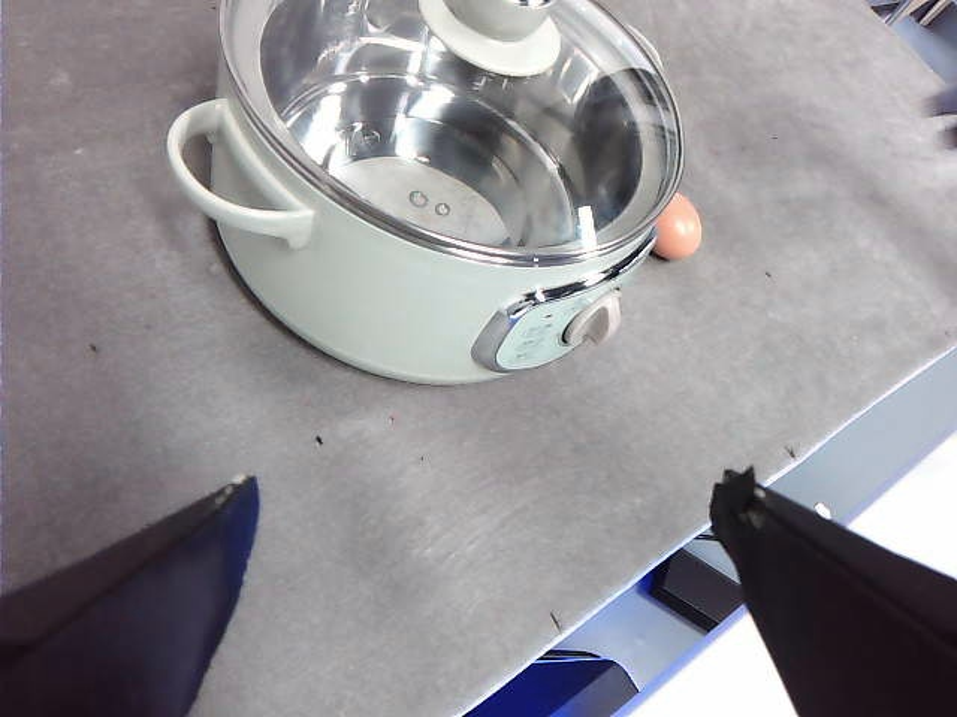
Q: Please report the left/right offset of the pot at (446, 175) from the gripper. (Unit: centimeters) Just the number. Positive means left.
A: 3.0
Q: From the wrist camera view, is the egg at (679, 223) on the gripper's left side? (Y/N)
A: N
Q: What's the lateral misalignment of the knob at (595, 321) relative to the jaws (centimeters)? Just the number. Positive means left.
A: -5.6
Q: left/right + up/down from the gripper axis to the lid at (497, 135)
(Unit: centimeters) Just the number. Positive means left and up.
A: -0.5, 5.3
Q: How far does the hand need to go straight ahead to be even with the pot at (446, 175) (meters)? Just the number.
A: 0.375
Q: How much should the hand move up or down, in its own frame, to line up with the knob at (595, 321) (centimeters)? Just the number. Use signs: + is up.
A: -3.5
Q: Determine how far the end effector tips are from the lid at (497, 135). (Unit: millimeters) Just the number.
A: 383
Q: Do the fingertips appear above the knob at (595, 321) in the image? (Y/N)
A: N
